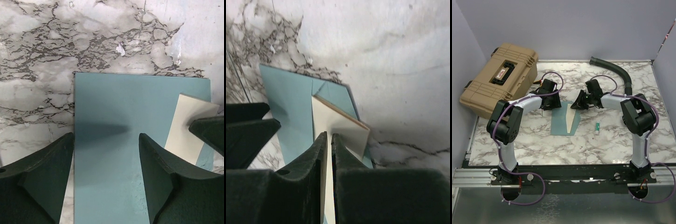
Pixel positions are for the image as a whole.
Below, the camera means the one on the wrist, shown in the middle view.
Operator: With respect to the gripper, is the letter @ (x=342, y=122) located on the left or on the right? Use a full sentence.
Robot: From the hand's current position, the letter @ (x=342, y=122) is to the right.
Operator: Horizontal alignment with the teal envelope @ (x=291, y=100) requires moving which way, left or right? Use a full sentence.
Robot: Aligning the TCP with the teal envelope @ (x=291, y=100) requires a shift to the left.
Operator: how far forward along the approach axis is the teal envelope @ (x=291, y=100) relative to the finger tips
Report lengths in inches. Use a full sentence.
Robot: The forward offset of the teal envelope @ (x=291, y=100) from the gripper's fingertips along the tool axis is 1.9 inches.
